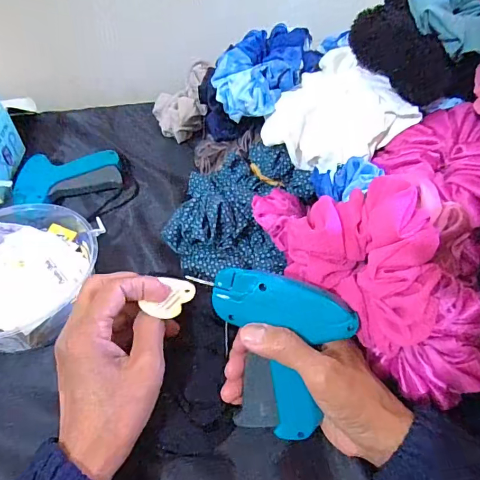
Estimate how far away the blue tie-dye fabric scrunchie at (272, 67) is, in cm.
44.6
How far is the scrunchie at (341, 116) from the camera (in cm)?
40.1
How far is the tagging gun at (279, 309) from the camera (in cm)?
30.2
